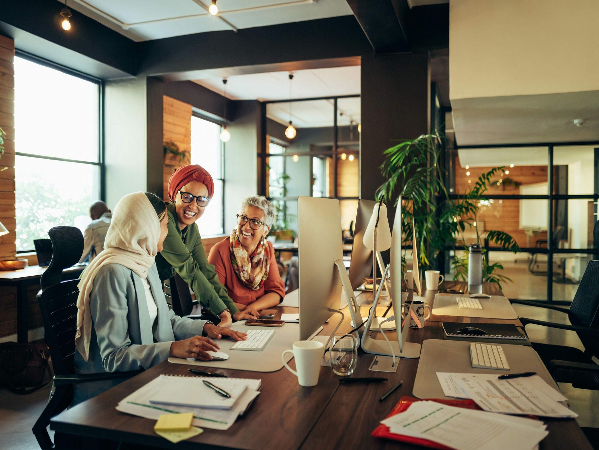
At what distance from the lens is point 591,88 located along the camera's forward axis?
3.51 meters

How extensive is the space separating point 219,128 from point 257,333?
6.82 meters

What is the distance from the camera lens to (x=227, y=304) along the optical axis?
2365mm

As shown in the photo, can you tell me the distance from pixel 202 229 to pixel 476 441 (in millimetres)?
6925

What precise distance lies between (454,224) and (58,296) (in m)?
3.36

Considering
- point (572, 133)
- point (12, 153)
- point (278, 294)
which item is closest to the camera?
point (278, 294)

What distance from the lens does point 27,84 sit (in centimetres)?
454

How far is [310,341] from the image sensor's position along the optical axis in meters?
1.29

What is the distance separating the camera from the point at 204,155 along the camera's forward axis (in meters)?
7.72

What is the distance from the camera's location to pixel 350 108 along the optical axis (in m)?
8.27

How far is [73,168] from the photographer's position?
514 centimetres

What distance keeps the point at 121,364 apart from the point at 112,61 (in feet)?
14.6

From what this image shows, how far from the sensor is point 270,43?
4827 millimetres

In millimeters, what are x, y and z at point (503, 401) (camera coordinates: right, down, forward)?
(534, 460, 1148)

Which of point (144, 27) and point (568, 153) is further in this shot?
point (568, 153)

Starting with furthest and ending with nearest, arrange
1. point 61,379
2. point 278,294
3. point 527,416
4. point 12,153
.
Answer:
point 12,153
point 278,294
point 61,379
point 527,416

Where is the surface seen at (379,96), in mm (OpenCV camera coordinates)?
(831, -1322, 4543)

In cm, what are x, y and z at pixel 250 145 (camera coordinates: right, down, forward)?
(-90, -146, 813)

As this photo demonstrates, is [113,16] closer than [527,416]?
No

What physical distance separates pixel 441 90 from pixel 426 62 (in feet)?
6.34

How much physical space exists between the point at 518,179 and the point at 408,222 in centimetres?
347

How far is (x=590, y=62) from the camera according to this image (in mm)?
3514
